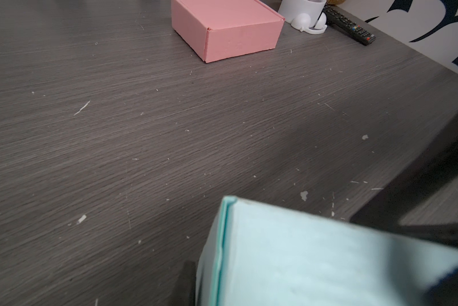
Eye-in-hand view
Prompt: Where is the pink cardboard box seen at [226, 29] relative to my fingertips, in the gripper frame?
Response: right by 1.3 inches, up by 4.9 inches and forward by 9.7 inches

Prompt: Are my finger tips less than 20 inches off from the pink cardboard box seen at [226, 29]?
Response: yep

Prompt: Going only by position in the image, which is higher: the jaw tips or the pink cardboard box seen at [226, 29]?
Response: the pink cardboard box seen at [226, 29]

